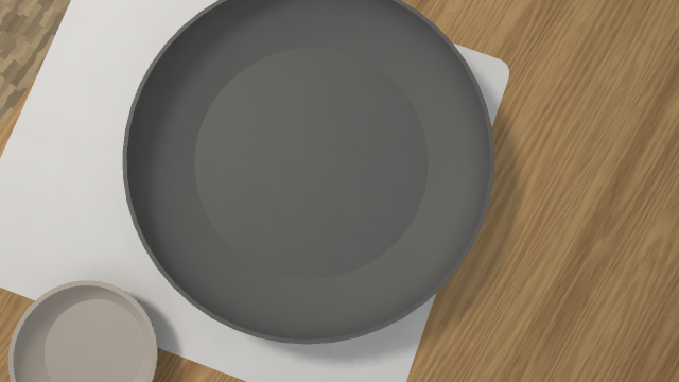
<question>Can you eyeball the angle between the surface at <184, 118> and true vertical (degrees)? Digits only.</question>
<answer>66</answer>
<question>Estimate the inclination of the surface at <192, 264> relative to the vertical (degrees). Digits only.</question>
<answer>55</answer>
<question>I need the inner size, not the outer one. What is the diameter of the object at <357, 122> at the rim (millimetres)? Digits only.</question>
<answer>227</answer>
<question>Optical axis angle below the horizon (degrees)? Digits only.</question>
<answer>84</answer>
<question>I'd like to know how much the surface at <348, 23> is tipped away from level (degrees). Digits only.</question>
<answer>27</answer>
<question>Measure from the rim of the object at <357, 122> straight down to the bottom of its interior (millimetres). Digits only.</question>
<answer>28</answer>
